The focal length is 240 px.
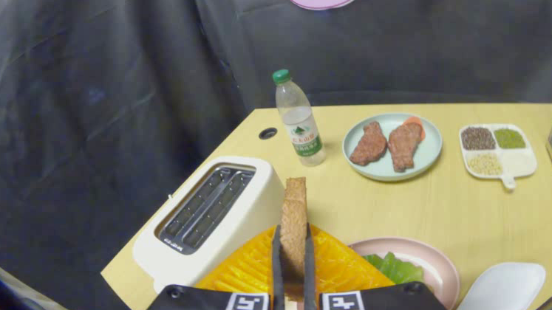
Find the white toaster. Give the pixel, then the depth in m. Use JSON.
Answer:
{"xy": [205, 219], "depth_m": 0.255}

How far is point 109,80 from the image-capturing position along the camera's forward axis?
584 mm

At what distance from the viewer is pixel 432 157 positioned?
0.385 m

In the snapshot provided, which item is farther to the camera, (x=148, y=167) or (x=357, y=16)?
(x=148, y=167)

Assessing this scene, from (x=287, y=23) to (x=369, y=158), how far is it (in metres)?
0.518

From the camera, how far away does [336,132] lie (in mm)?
574

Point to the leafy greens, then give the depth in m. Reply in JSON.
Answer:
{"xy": [394, 266], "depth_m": 0.254}

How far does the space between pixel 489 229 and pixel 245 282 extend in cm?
37.2

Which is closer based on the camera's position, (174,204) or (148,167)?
(174,204)

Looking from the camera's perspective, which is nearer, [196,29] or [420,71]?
[420,71]

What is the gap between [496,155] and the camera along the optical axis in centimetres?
30.9

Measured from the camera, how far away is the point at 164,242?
0.749 feet

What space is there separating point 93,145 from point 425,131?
0.897 metres

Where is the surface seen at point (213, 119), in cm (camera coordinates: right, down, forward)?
(-23.5, -14.8, 87.0)

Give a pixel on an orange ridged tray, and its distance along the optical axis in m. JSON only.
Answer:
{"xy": [334, 266], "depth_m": 0.099}

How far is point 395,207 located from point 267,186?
0.733 feet

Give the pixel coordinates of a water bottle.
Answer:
(298,115)

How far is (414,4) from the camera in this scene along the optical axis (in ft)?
1.321

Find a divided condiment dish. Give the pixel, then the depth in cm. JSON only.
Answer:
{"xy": [498, 153], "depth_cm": 31.0}

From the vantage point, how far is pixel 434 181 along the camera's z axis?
14.14 inches

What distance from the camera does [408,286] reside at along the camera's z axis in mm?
69

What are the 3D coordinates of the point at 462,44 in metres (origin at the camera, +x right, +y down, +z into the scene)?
(0.472, -0.311, 0.412)

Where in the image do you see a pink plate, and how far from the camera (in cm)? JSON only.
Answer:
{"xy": [435, 266], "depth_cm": 23.3}
